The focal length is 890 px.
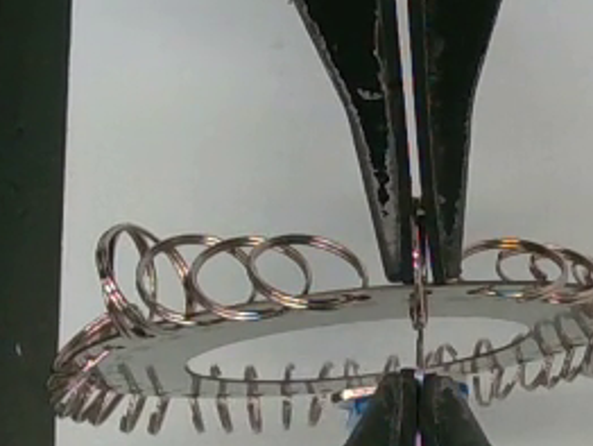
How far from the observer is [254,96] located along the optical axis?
43.5 centimetres

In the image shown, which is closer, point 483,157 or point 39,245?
point 39,245

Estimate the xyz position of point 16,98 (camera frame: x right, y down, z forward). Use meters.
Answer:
(-0.124, -0.055, 0.427)

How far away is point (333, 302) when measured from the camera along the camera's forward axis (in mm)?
166

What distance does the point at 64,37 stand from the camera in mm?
438

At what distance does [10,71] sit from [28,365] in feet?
0.45

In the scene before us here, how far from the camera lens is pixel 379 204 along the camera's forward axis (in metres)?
0.15

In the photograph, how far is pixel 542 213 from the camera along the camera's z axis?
43.1cm

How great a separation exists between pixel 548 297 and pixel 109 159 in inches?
11.04

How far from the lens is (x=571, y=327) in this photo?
0.625 ft

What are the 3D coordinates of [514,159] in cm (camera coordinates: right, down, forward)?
(11.0, -3.2, 43.9)

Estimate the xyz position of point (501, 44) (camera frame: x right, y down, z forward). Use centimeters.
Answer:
(10.7, -9.3, 45.9)

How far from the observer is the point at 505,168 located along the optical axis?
43.7cm

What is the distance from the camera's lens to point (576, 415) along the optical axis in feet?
1.32

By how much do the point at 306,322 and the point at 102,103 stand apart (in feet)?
0.91

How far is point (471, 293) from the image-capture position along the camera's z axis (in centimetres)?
16.4

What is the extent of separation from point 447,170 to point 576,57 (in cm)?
35.0

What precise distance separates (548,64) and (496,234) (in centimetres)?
10.1

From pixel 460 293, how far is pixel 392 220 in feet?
0.07
